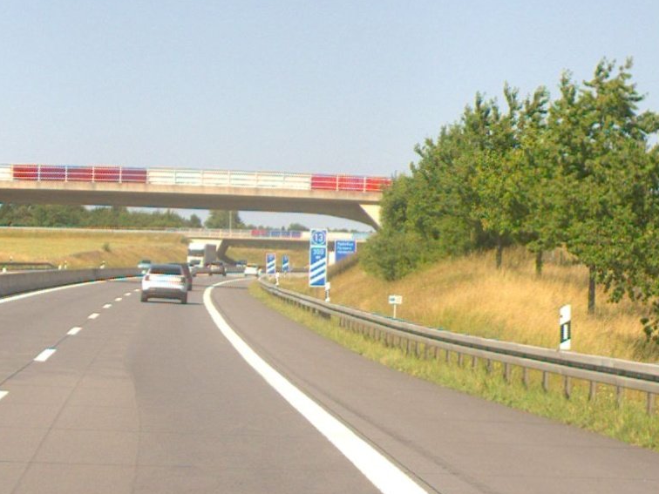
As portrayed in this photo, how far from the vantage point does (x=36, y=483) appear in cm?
1999

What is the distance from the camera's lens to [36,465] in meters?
22.0

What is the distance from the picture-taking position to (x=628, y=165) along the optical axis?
77.7 metres

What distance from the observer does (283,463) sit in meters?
23.1

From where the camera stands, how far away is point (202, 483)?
20.6 meters
